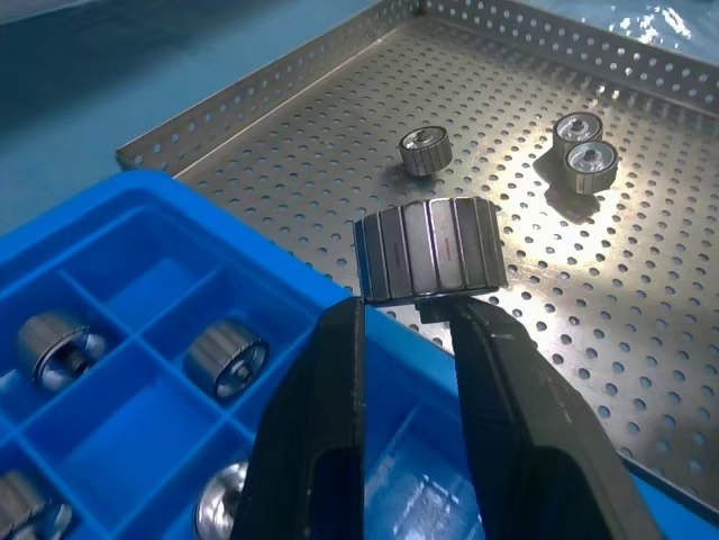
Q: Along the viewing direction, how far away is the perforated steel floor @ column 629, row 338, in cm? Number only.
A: 24.9
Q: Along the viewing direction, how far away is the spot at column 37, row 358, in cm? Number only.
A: 17.7
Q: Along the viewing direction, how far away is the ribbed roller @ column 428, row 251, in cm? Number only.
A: 9.4
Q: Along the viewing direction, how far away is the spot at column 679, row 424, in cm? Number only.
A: 21.9
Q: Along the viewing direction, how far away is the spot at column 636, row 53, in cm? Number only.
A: 40.6
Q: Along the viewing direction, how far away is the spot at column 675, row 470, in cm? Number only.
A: 20.5
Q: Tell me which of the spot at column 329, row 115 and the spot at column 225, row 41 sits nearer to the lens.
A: spot at column 329, row 115
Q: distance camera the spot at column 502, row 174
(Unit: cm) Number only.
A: 32.8
